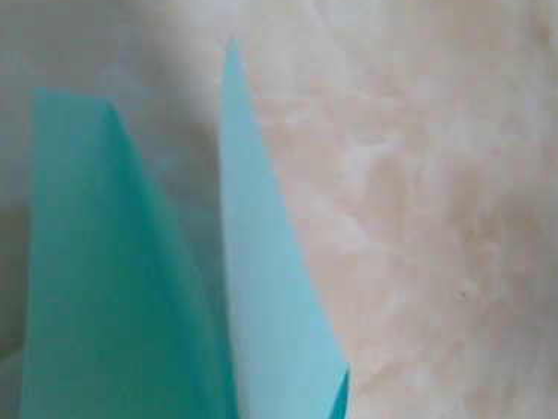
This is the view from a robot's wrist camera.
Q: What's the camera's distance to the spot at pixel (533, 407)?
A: It's about 9.9 inches away.
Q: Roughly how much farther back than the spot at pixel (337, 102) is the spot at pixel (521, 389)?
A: It's 3.5 inches deeper.
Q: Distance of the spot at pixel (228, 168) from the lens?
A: Approximately 4.9 inches.
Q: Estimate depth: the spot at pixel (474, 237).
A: The spot at pixel (474, 237) sits about 8.1 inches away.
